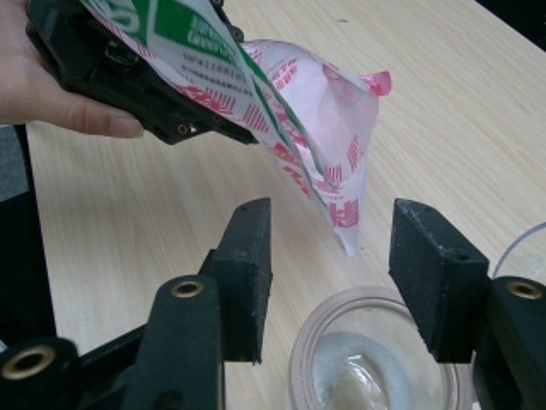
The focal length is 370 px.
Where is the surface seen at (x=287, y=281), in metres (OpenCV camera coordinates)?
(0.011, 0.057, 0.278)

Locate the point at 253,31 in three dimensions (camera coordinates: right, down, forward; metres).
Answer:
(-0.023, -0.214, 0.458)

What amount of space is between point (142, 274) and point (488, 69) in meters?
0.443

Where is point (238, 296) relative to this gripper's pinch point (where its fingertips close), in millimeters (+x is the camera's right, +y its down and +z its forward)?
(-24, 12, -37)

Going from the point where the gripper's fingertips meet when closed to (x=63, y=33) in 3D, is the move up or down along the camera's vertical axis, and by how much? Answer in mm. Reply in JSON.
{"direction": "up", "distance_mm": 84}

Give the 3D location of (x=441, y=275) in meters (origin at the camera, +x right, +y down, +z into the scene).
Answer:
(0.034, 0.014, 0.072)

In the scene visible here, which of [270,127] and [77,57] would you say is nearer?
[270,127]

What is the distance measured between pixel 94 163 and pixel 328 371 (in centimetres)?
26.2

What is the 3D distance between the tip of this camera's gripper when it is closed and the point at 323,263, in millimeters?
181

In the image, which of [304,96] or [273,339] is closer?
[304,96]

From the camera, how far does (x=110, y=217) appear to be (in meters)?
0.307

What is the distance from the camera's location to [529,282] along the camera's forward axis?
6.7cm

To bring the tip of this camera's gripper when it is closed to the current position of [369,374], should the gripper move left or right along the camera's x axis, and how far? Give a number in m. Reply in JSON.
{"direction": "right", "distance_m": 0.047}

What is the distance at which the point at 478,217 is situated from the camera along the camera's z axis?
311mm

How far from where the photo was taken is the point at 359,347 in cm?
24.4

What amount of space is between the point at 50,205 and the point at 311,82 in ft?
0.838

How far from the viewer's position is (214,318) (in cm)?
6.2

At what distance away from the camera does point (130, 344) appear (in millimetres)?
67

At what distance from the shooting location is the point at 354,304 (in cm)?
17.7

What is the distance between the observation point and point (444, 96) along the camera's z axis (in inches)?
15.71

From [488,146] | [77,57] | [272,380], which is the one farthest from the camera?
[488,146]

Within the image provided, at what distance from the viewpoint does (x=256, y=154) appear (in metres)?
0.347

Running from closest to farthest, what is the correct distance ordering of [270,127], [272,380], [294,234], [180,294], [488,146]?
[180,294]
[270,127]
[272,380]
[294,234]
[488,146]

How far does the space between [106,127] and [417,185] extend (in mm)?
254

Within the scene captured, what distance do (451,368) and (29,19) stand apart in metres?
0.247

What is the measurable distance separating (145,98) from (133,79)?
0.034ft
